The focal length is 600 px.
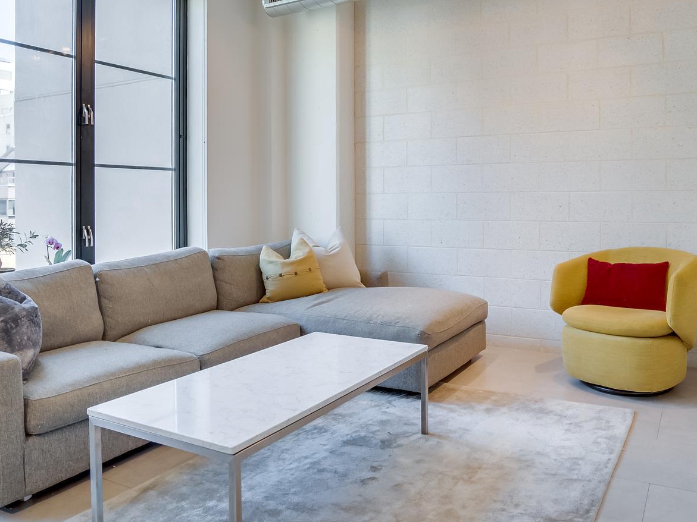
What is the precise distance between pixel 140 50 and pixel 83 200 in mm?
1220

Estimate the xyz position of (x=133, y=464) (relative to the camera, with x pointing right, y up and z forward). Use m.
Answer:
(-0.94, -0.89, 2.88)

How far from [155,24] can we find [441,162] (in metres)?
2.43

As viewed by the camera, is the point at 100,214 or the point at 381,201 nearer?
the point at 100,214

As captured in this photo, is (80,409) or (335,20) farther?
(335,20)

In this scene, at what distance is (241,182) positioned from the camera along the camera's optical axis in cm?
517

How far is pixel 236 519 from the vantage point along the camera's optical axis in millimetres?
1916

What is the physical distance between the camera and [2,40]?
12.0ft

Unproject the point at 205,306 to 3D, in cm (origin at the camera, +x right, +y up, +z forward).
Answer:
(-92, -28, 411)

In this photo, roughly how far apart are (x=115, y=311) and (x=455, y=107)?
9.34ft

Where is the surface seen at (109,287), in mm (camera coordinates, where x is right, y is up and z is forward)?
(-1336, -136, 3595)

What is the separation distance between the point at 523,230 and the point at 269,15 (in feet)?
8.93

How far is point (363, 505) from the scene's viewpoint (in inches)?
93.5

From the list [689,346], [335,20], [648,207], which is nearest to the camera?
[689,346]

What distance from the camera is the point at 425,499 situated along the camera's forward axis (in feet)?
7.83

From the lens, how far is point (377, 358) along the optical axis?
282 centimetres

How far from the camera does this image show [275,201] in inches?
211

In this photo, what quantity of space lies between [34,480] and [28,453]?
0.36ft

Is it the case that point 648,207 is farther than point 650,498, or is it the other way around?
point 648,207

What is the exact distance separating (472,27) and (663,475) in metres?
3.43

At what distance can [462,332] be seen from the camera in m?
3.96

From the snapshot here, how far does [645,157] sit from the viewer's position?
3933mm

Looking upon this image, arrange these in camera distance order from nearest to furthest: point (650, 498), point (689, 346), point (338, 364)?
point (650, 498), point (338, 364), point (689, 346)
